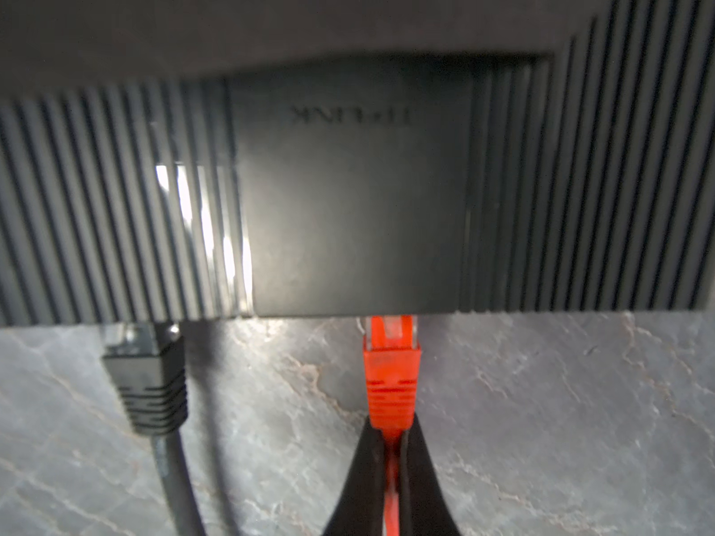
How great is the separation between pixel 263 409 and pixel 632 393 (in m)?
0.119

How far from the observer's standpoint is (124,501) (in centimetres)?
11.0

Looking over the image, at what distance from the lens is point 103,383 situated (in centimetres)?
9.7

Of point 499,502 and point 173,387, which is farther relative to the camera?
point 499,502

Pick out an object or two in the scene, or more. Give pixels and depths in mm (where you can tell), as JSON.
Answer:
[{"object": "bench", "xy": [558, 418], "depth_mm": 95}, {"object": "black TP-Link switch", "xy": [353, 209]}]

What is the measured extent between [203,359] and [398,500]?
0.064 metres

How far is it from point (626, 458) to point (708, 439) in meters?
0.029

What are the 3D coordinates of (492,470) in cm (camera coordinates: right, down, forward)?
(4.7, 6.5, 10.2)

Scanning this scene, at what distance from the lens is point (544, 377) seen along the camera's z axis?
91mm

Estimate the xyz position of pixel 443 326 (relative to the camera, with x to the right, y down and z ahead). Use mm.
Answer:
(26, 16, 87)

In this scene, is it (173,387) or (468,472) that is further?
(468,472)

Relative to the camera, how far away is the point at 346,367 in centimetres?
9.3

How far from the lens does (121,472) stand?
10.7 cm

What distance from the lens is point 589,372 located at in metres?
0.090

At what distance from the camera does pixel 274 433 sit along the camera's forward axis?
0.100 meters

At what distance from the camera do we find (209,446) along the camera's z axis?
4.04 inches

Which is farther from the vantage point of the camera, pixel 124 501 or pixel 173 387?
pixel 124 501

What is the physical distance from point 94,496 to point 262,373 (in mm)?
71
